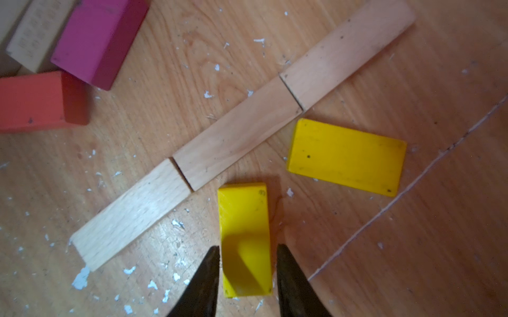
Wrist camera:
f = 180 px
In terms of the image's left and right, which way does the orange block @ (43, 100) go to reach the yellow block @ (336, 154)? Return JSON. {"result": "right"}
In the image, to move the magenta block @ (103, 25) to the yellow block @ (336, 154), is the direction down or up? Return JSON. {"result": "down"}
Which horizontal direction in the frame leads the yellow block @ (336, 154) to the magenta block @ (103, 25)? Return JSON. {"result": "left"}
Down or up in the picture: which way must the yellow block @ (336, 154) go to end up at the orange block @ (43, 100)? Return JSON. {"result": "up"}
